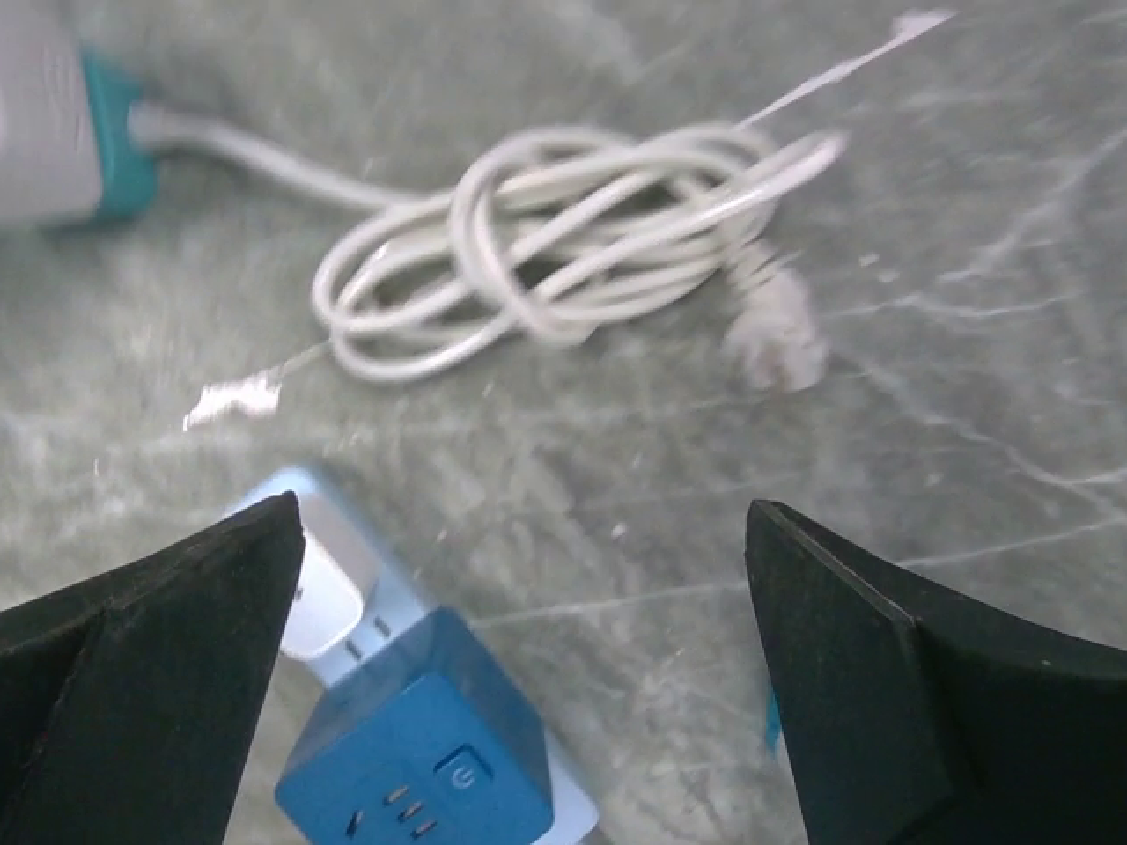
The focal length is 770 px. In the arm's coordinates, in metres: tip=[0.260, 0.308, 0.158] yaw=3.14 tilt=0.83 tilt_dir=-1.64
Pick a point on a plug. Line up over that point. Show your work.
Plug: pixel (418, 766)
Spot straight below the gripper: (514, 450)
Error right in the image ≈ -0.029 m
Error up in the image ≈ -0.081 m
Image right, in the arm's axes = (cos(yaw), sin(yaw)) = (cos(3.14), sin(3.14)) = (-1.000, 0.002)
Image up, in the arm's axes = (-sin(yaw), cos(yaw)) = (-0.002, -1.000)
Move = error right * image right + error up * image up = -0.029 * (-1.000, 0.002) + (-0.081) * (-0.002, -1.000) = (0.029, 0.081) m
Target = tip + move = (0.260, 0.308) + (0.029, 0.081) = (0.289, 0.389) m
Distance to move = sqrt(0.029^2 + 0.081^2) = 0.086 m
Lined up already (within 0.02 m)? 0.086 >= 0.02, so no
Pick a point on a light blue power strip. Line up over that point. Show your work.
Light blue power strip: pixel (398, 608)
Spot straight below the gripper: (514, 450)
Error right in the image ≈ -0.041 m
Error up in the image ≈ -0.053 m
Image right, in the arm's axes = (cos(yaw), sin(yaw)) = (cos(3.14), sin(3.14)) = (-1.000, 0.002)
Image up, in the arm's axes = (-sin(yaw), cos(yaw)) = (-0.002, -1.000)
Move = error right * image right + error up * image up = -0.041 * (-1.000, 0.002) + (-0.053) * (-0.002, -1.000) = (0.041, 0.053) m
Target = tip + move = (0.260, 0.308) + (0.041, 0.053) = (0.301, 0.361) m
Distance to move = sqrt(0.041^2 + 0.053^2) = 0.067 m
Lined up already (within 0.02 m)? 0.067 >= 0.02, so no
